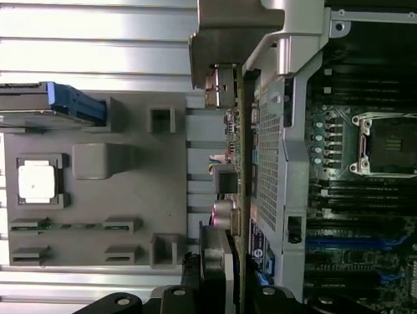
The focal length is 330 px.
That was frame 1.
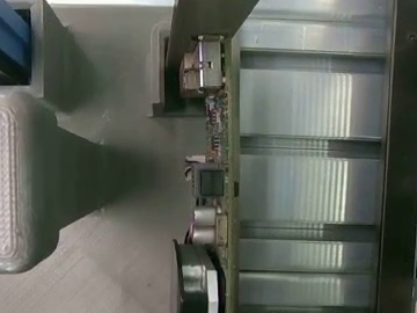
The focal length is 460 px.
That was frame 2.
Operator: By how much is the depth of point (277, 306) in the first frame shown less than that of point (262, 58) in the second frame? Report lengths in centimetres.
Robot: 12.2
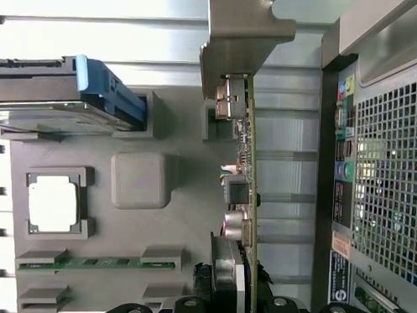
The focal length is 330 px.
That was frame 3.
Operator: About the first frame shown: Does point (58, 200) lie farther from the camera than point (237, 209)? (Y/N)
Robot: Y
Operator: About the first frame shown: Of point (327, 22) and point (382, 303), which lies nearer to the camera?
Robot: point (327, 22)
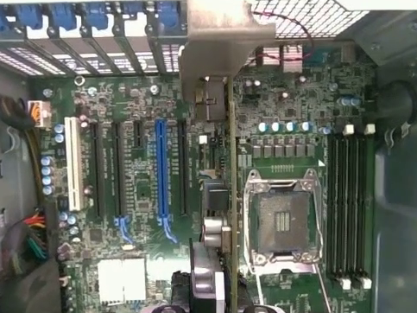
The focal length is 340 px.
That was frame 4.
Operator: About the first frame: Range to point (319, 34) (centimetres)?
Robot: 23.2
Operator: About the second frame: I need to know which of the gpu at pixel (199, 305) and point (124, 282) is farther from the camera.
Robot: point (124, 282)
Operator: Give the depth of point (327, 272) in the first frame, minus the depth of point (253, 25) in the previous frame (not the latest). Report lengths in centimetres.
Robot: 29.2
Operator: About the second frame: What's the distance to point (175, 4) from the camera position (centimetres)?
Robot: 10.2
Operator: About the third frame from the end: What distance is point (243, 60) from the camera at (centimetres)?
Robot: 21.9
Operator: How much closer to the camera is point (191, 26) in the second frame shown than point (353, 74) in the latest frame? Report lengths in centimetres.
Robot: 21.8
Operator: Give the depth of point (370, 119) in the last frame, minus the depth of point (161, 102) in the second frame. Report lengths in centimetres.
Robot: 16.7
